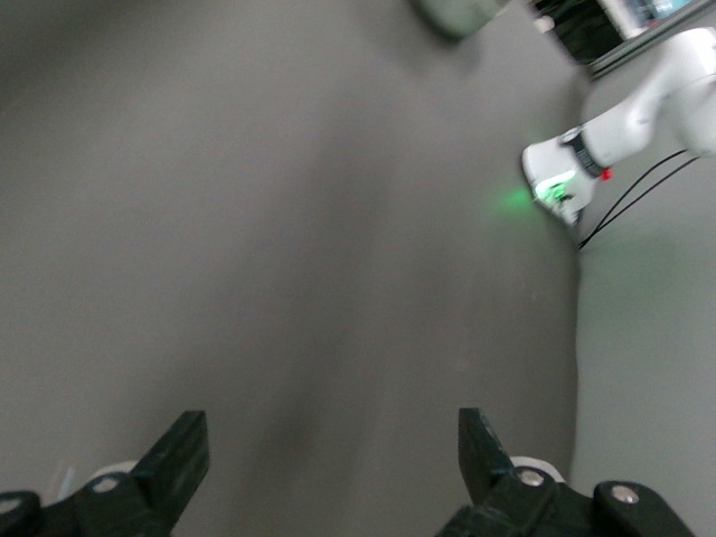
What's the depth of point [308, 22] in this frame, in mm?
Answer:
approximately 702 mm
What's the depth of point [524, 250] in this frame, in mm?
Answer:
approximately 923 mm
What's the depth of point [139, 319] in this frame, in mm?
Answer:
approximately 435 mm
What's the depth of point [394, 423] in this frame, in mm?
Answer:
approximately 591 mm
